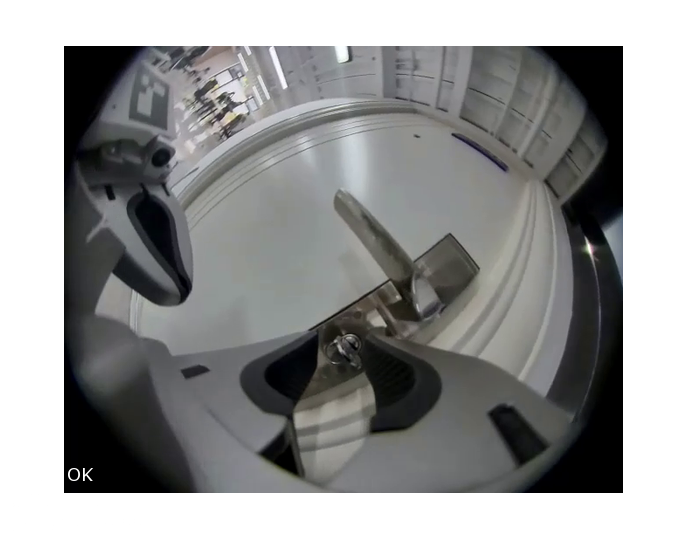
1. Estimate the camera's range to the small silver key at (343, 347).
4.8in.
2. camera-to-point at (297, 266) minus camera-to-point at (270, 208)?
-1.9in.
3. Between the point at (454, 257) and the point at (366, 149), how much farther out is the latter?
4.7in.
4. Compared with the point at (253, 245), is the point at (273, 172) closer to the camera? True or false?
False.
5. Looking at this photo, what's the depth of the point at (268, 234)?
7.8in.
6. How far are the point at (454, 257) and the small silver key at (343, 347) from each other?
7.0in.
